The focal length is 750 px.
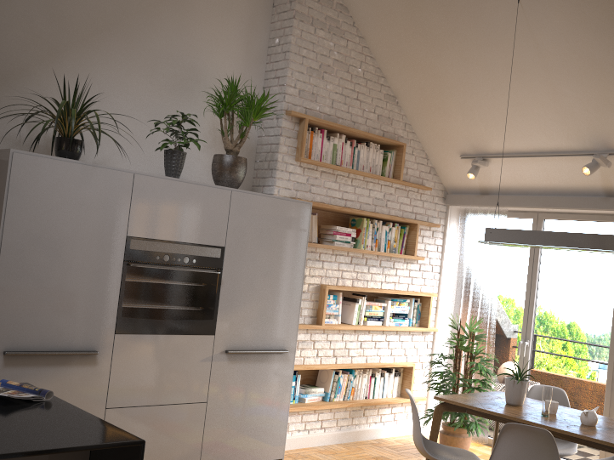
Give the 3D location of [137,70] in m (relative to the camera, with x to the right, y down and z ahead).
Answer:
(-1.23, -1.16, 5.47)

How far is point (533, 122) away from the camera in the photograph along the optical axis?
6.17 m

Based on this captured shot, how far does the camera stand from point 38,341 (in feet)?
14.0

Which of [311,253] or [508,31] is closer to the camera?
[508,31]

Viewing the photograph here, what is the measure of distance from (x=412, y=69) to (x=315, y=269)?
1.93 metres

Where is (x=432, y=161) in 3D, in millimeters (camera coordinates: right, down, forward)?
(1219, -669, 7299)

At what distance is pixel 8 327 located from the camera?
13.6 feet

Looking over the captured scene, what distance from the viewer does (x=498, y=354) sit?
284 inches

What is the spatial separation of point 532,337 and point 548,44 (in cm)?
277

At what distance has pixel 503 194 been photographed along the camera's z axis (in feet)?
23.1

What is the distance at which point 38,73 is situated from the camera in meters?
4.99

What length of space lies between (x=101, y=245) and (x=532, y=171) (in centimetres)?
388

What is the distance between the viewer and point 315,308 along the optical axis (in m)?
6.38

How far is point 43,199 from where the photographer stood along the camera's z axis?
13.9ft

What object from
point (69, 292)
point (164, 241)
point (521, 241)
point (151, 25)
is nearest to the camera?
point (69, 292)

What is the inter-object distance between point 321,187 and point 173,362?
215 cm

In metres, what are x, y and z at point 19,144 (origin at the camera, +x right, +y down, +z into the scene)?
(-1.86, -0.56, 4.93)

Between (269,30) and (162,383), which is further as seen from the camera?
(269,30)

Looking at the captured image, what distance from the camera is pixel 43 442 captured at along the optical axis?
242 cm

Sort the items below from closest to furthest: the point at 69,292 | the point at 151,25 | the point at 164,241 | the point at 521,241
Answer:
the point at 69,292 < the point at 164,241 < the point at 521,241 < the point at 151,25

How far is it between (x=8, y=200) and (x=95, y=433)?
1.96m

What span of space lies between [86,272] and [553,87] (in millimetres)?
3728

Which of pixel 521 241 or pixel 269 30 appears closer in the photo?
pixel 521 241
